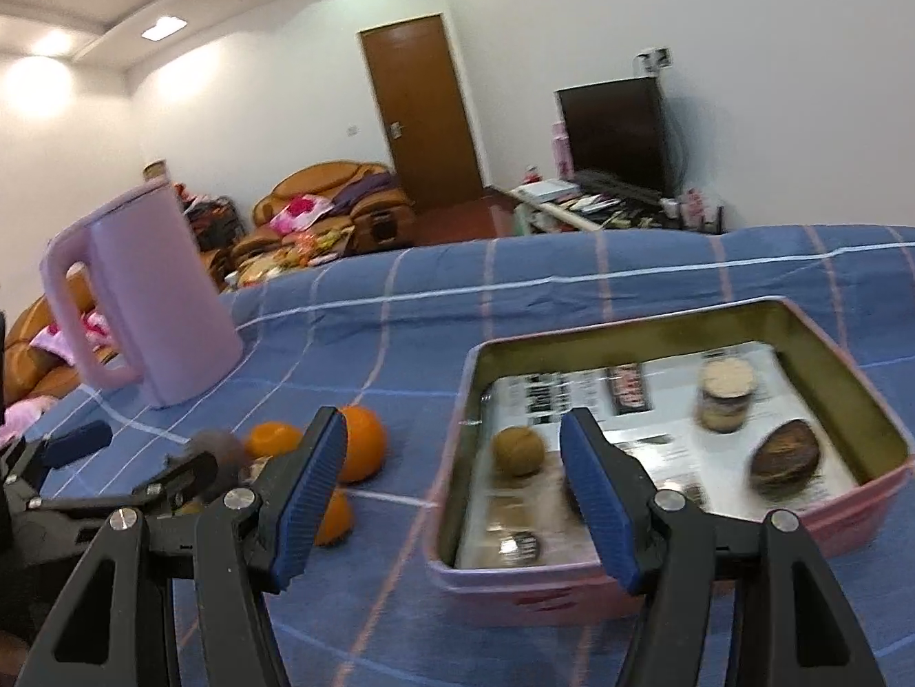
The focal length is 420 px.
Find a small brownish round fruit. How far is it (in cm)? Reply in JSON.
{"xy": [519, 450], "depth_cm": 20.2}
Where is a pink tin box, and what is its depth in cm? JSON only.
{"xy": [584, 595], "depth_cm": 11.3}
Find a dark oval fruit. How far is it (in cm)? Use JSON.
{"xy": [787, 457], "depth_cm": 13.1}
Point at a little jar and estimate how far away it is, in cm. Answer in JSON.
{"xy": [729, 388], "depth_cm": 17.9}
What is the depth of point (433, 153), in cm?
424.5
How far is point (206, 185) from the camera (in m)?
3.81
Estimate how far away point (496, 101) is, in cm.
338.1
